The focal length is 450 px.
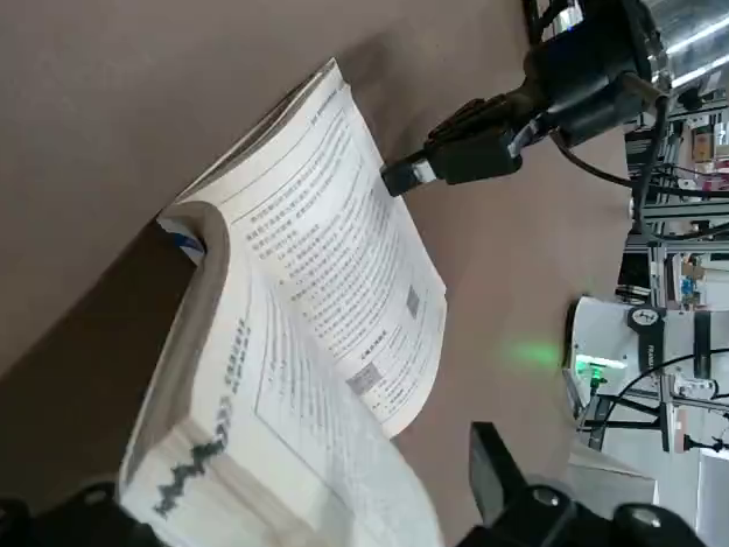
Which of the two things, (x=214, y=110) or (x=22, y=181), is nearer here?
(x=22, y=181)

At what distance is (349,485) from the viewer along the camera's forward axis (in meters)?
0.15

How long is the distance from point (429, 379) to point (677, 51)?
0.27 m

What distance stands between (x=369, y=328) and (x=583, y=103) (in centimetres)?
20.0

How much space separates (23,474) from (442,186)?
373 millimetres

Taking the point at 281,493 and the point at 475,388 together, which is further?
the point at 475,388

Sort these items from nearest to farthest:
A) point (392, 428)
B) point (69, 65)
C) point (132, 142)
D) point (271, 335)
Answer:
point (271, 335), point (69, 65), point (132, 142), point (392, 428)

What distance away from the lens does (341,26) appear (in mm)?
320

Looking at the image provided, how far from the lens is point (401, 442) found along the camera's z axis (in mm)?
394

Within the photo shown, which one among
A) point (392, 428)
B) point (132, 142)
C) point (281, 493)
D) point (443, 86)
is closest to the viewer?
point (281, 493)

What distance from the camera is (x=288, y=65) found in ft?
0.93

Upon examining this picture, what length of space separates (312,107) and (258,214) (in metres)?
0.07

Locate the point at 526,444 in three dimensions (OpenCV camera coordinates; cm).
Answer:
(23.7, 25.1, 65.3)

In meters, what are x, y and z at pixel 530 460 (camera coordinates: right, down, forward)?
(0.246, 0.278, 0.665)

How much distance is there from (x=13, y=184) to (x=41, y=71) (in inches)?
1.88

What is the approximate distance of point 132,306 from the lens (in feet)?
0.69

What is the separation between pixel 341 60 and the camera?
32.0 cm

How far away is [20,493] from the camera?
6.92 inches

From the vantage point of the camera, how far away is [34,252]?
0.18 m

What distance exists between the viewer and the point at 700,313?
703mm

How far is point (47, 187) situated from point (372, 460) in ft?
0.57

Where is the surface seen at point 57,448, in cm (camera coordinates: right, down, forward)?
(-12.8, 7.3, 18.6)
